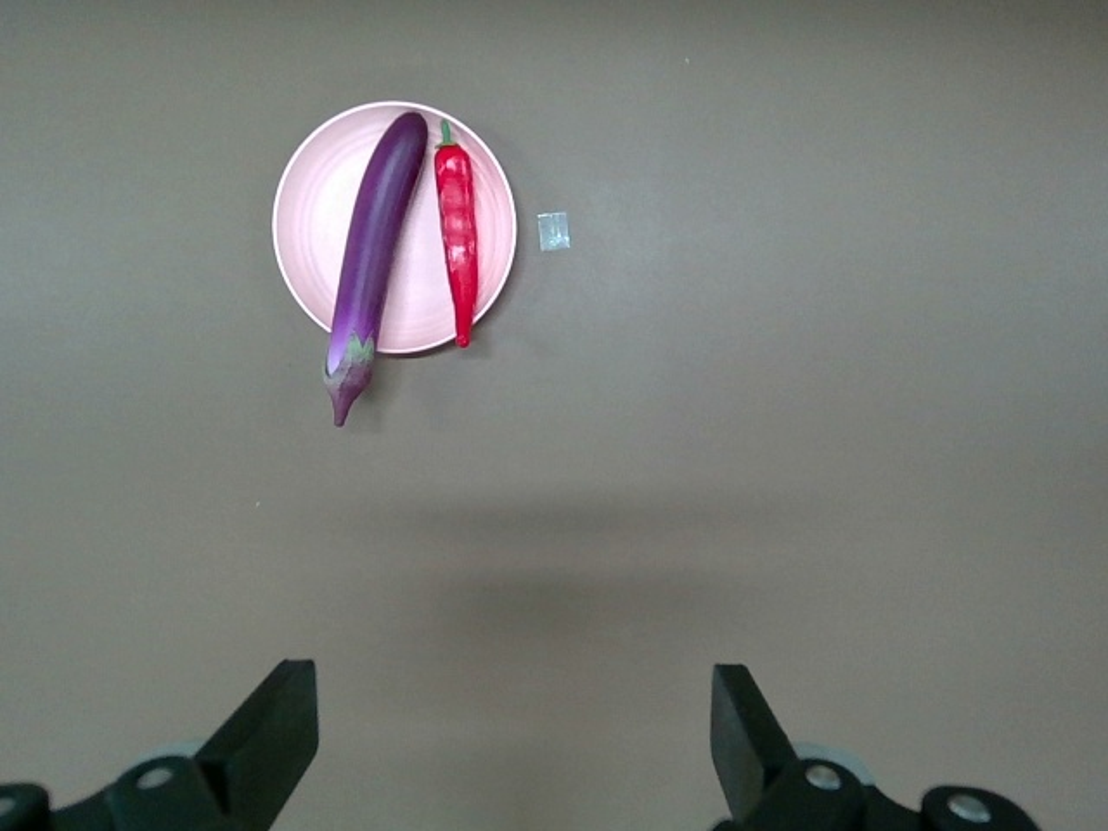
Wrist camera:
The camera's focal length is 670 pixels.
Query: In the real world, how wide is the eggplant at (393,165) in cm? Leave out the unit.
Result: 3.5
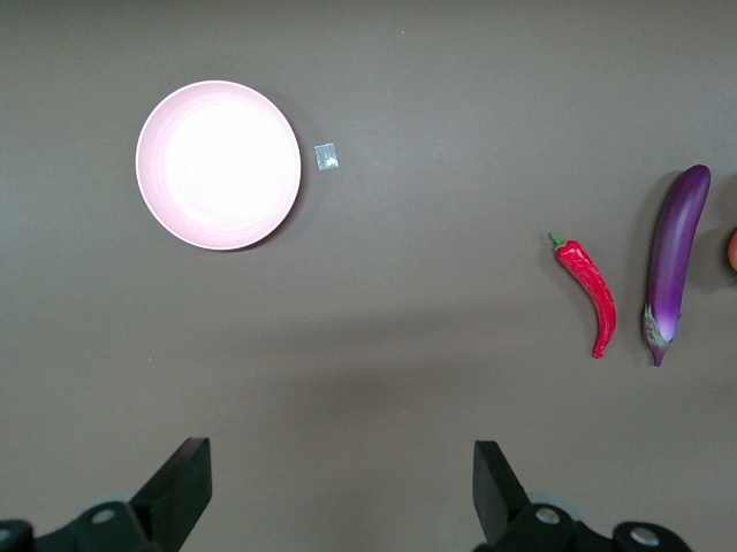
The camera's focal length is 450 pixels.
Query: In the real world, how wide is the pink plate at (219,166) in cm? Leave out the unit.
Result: 19.5
